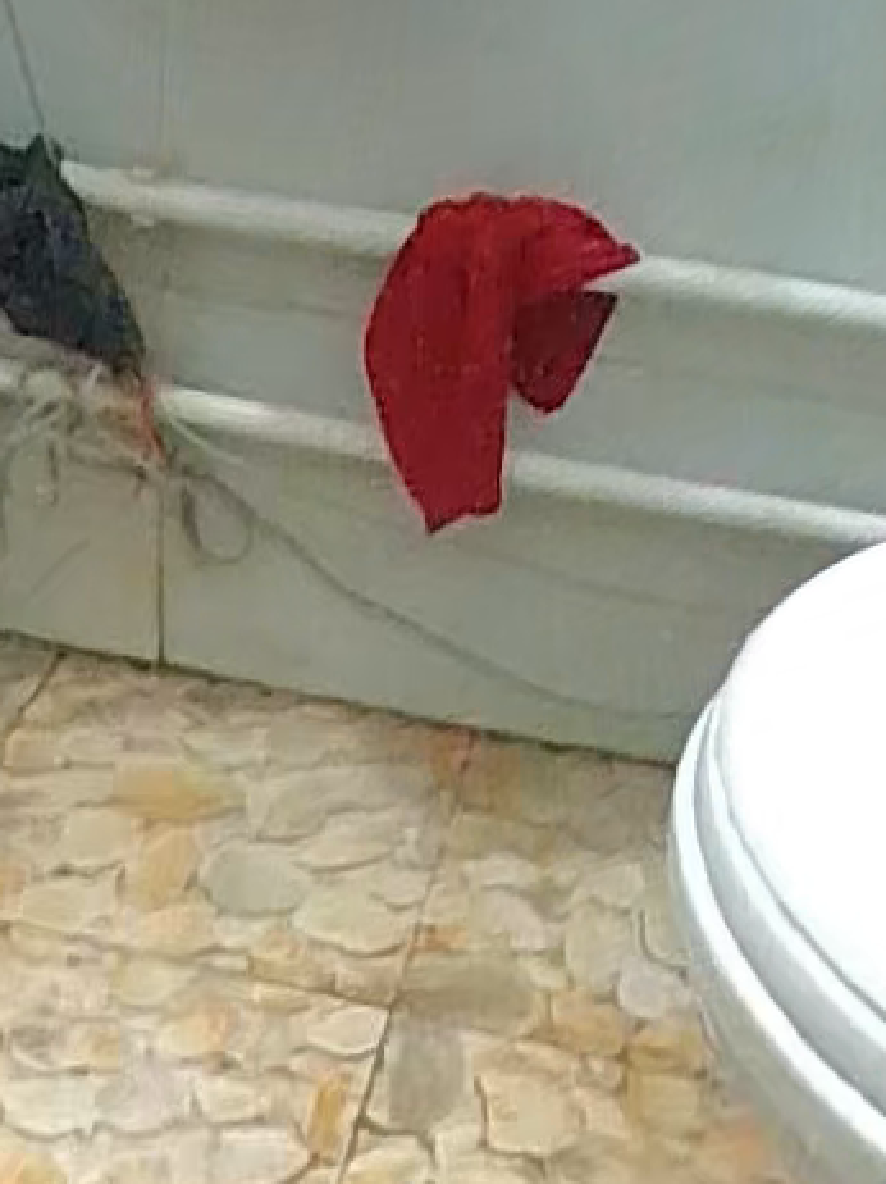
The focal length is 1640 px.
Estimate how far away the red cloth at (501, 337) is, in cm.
98.3
